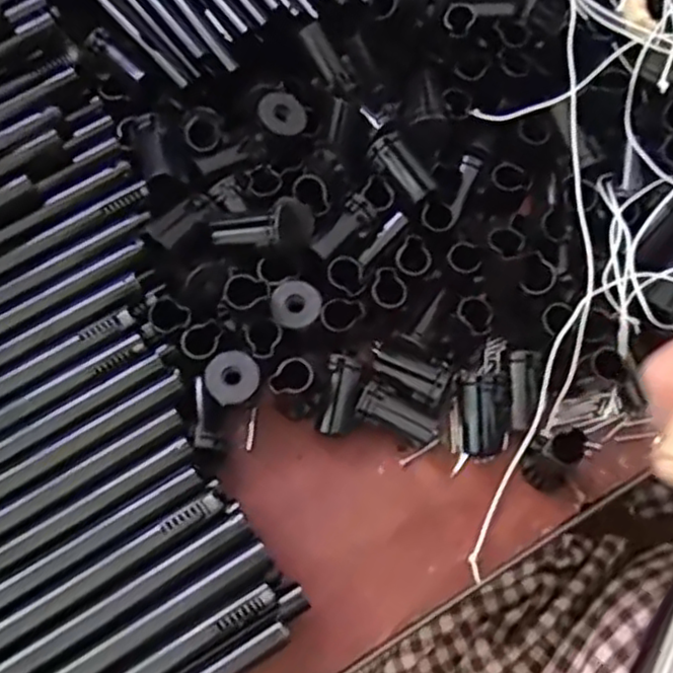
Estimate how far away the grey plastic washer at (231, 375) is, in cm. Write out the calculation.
Edges: (203, 377), (260, 377)
Real size ≈ 2.4 cm
Apparent size = 260 − 203 = 57 px
Focal length ≈ 710 px
Depth = focal length × real size / apparent size = 710 × 2.4 / 57 = 29.9 cm
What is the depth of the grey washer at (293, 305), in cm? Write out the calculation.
Edges: (269, 304), (322, 304)
Real size ≈ 2.3 cm
Apparent size = 322 − 269 = 53 px
Depth = focal length × real size / apparent size = 710 × 2.3 / 53 = 30.8 cm
